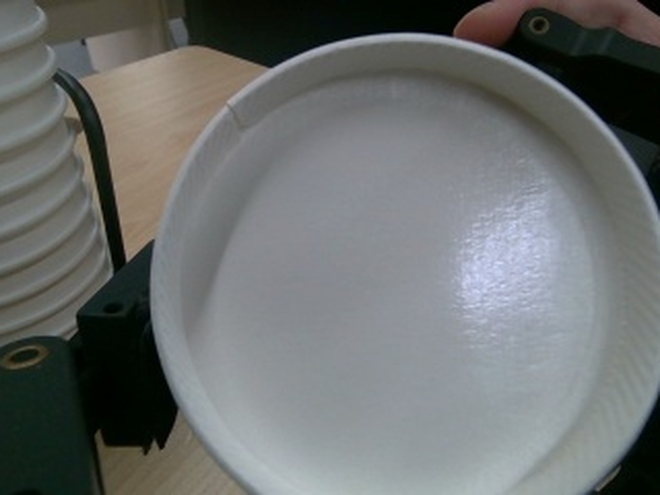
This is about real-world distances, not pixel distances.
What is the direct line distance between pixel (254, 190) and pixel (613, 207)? approx 6.3 cm
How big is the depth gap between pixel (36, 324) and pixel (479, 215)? 9.5 cm, approximately.
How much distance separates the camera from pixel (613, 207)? About 7.6 cm from the camera.
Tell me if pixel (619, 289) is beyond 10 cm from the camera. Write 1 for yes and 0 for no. 0
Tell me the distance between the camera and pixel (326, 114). Roughly 8.2 cm from the viewpoint.
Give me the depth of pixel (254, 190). 8.3 cm from the camera.
